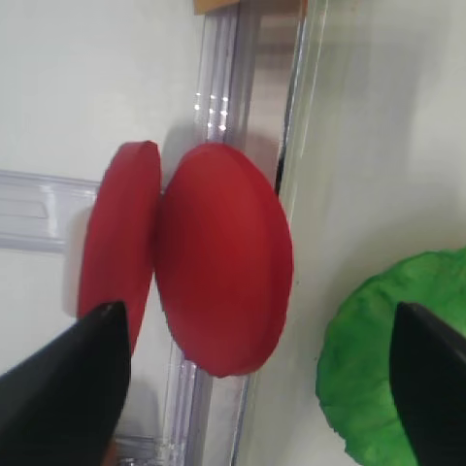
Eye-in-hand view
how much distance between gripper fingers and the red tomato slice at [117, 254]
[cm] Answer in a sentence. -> It measures 4.3 centimetres.
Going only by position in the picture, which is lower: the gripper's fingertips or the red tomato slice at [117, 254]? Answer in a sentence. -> The gripper's fingertips are lower in the picture.
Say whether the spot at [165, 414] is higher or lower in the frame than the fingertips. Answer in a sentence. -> In the frame, the spot at [165, 414] appears lower than the fingertips.
